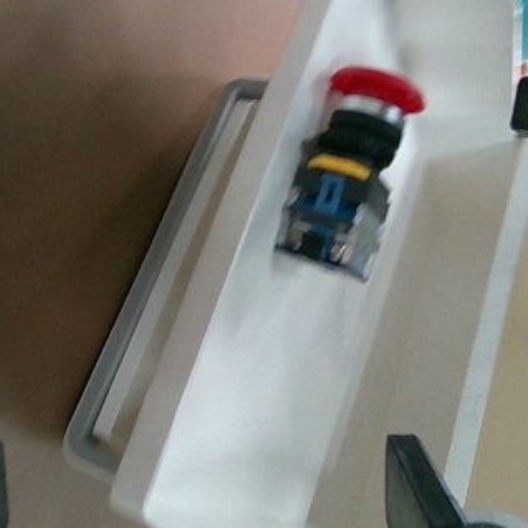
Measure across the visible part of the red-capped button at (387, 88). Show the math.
True size ≈ 4.5 cm
Endpoints: (334, 73), (425, 100)
Size in the image = √((425 − 334)² + (100 − 73)²) = 95 px
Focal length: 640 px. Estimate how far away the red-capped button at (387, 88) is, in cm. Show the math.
Depth = focal length × true size ÷ size in the image = 640 × 4.5 ÷ 95 = 30.3 cm
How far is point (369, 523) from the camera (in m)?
0.339
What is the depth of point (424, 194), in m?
0.423
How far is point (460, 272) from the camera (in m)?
0.384
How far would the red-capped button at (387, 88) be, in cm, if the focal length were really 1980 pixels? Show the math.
Depth = focal length × true size ÷ size in the image = 1980 × 4.5 ÷ 95 = 93.8 cm
